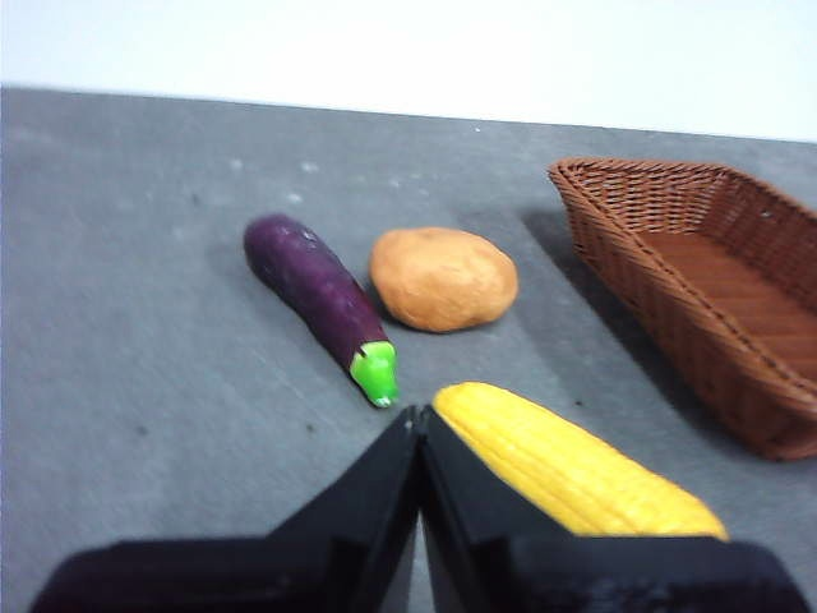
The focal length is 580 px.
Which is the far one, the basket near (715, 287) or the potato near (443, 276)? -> basket
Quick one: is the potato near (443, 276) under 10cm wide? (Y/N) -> Y.
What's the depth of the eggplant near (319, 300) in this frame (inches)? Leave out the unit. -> 12.4
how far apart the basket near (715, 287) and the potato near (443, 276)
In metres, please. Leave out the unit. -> 0.244
